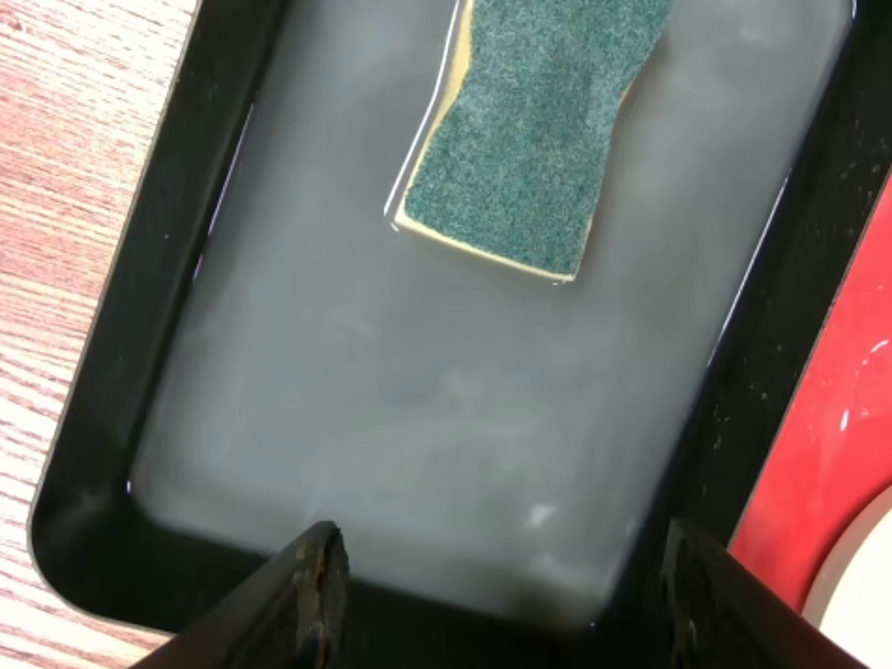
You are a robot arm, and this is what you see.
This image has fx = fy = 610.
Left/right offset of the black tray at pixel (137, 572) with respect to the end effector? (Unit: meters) Estimate: 0.106 meters left.
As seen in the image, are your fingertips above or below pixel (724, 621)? The fingertips appear above pixel (724, 621) in the image.
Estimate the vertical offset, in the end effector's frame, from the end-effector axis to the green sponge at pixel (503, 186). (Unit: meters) Go 0.036 meters up.
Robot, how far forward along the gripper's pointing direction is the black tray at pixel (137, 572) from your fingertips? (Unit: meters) About 0.056 meters, forward only.
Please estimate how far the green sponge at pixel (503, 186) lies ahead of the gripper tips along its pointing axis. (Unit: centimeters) Roughly 10.0 centimeters.
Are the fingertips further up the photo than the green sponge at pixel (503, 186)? No.
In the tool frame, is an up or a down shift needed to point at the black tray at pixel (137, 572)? You'd move down.
